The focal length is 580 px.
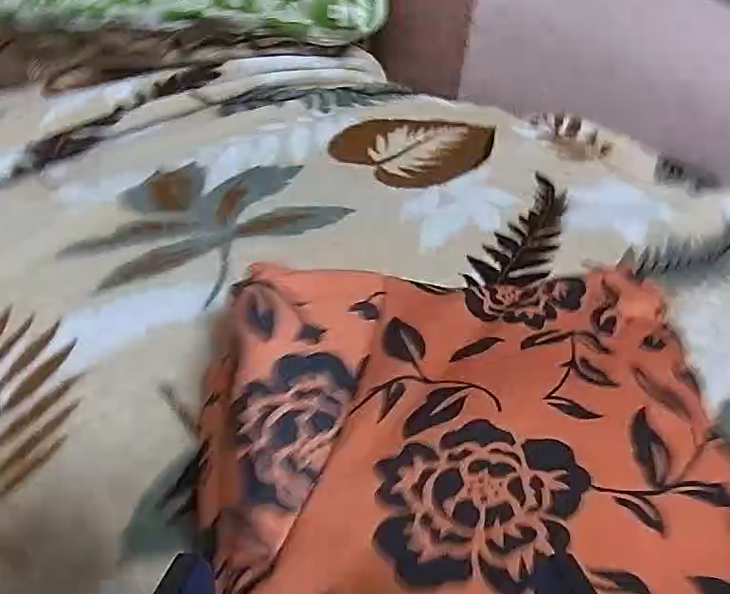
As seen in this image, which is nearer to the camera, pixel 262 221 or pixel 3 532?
pixel 3 532

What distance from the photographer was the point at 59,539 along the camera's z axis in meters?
0.221

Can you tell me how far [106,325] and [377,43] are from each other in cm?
43.7

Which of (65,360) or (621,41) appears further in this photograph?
(621,41)

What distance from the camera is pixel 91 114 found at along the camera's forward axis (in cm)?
46.5

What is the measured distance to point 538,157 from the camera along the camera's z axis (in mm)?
551

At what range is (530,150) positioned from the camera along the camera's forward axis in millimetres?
558

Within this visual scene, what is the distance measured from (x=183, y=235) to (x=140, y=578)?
239 mm

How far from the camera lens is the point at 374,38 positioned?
59.8 cm

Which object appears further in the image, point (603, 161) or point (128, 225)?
point (603, 161)

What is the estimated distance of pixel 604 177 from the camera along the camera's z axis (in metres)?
0.546

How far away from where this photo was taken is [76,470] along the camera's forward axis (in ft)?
0.816

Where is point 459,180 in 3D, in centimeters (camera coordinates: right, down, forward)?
(8.0, -10.2, 49.2)

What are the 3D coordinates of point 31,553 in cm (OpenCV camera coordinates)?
(-15.2, 10.8, 21.3)

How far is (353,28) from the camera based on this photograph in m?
0.525

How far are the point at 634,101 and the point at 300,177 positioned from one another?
0.393 metres

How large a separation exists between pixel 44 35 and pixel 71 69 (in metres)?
0.054

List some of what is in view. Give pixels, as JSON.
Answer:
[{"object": "orange floral garment", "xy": [468, 519]}]
